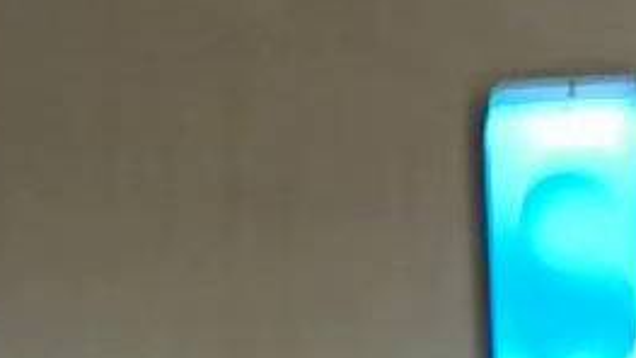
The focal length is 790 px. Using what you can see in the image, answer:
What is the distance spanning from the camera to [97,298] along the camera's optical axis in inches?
13.91

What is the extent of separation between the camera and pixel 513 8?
0.356 m

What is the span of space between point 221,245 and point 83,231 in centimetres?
6.2

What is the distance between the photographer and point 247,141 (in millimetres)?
355

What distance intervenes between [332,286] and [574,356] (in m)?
0.112

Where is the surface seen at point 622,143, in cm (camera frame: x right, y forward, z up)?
(13.3, 34.0, 1.5)

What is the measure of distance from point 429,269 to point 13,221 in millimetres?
187

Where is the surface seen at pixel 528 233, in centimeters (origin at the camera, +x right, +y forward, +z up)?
(9.3, 34.1, -2.4)

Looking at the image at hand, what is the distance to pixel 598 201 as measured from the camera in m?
0.339

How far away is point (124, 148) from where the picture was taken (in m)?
0.357

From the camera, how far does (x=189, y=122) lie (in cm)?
35.7

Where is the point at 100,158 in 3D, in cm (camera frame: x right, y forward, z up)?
(-9.6, 35.7, 0.8)

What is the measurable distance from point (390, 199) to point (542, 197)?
67mm

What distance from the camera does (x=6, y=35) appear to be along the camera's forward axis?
0.361 meters

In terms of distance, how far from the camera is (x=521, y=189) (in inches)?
13.47

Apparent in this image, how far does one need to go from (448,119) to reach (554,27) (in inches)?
2.46

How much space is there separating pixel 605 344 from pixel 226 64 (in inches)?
8.21

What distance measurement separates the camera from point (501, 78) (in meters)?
0.354
